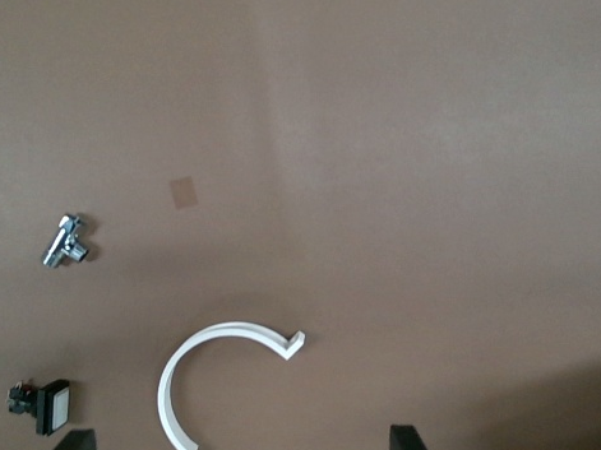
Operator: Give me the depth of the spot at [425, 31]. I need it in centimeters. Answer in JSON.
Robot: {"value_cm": 50}
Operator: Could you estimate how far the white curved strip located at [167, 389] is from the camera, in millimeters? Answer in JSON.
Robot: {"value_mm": 513}
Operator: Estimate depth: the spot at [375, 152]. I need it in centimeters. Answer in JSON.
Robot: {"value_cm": 51}
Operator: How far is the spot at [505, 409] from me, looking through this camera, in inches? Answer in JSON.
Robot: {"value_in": 21}
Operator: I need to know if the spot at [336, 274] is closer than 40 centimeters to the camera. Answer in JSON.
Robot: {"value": false}
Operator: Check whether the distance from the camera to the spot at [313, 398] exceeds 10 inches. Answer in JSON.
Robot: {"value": true}
